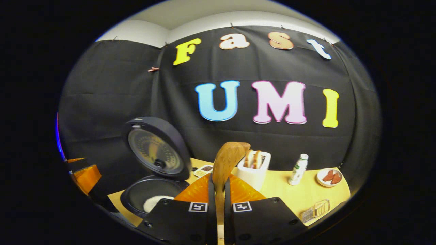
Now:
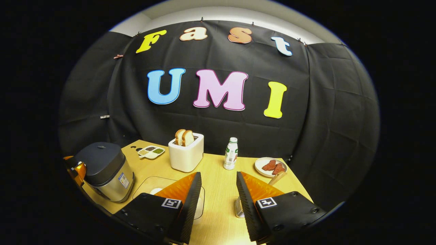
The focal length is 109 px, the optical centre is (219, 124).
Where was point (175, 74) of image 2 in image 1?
[229, 87]
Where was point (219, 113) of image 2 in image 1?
[280, 127]
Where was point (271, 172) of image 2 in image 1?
[330, 182]
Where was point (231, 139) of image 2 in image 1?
[302, 156]
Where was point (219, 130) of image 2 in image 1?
[280, 145]
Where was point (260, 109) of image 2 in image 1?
[319, 119]
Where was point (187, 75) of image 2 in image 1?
[242, 88]
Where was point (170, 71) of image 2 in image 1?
[222, 84]
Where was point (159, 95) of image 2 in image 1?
[214, 111]
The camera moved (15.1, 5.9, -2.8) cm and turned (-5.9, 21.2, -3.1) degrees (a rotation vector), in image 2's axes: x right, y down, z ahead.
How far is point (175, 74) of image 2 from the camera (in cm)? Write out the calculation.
Match in image 1: (229, 87)
Lens distortion: too large to triangulate
Depth ≈ 67.5 cm
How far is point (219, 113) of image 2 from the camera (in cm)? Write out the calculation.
Match in image 1: (280, 127)
Lens distortion: too large to triangulate
Depth ≈ 75.4 cm
